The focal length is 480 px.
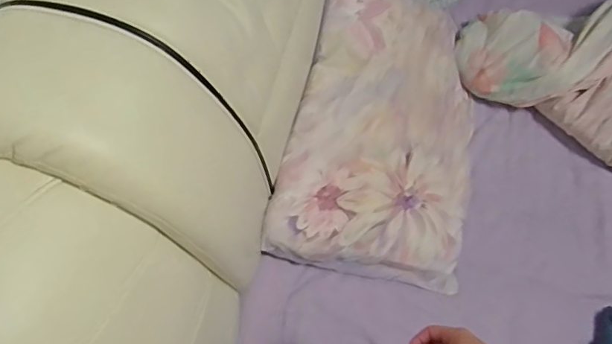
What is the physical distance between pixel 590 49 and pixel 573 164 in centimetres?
26.1

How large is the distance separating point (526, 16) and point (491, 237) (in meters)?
0.490

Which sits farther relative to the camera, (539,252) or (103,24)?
(539,252)

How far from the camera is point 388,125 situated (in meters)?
0.990

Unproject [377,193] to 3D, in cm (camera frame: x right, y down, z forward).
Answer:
(14.0, 4.3, 95.8)

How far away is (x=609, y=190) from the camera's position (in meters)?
1.102

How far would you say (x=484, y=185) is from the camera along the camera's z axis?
1.088m

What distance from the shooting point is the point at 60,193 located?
598 millimetres

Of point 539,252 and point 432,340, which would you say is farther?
point 539,252

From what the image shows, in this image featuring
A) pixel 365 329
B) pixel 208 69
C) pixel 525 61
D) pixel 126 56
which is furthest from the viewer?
pixel 525 61

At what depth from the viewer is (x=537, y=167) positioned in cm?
111.7

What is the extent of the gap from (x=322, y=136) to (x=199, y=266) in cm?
38.6

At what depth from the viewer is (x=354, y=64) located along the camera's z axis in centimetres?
101.4

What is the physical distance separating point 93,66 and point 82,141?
0.291 ft

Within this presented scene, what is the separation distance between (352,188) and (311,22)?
0.348m

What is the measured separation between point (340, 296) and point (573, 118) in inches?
26.42

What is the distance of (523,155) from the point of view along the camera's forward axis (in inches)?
44.17

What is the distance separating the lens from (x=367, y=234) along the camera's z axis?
96.0 centimetres

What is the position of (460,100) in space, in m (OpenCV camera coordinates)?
(0.354, -0.165, 1.116)

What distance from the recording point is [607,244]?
1.050 meters

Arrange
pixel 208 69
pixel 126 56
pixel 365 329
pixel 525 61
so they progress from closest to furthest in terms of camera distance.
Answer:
1. pixel 126 56
2. pixel 208 69
3. pixel 365 329
4. pixel 525 61

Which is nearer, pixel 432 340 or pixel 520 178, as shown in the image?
pixel 432 340

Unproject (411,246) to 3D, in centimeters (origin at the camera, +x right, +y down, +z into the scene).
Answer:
(21.0, 14.9, 97.4)
